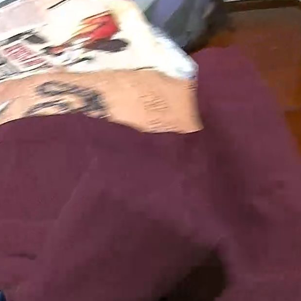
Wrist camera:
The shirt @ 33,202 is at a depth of 19 centimetres.
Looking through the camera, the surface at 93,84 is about 30 centimetres away.
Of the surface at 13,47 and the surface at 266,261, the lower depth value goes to the surface at 266,261.
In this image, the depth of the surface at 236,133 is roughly 18 centimetres.
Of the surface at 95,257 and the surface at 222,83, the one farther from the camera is the surface at 222,83.
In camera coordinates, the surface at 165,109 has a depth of 27 centimetres.
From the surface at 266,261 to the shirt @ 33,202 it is 15 centimetres.
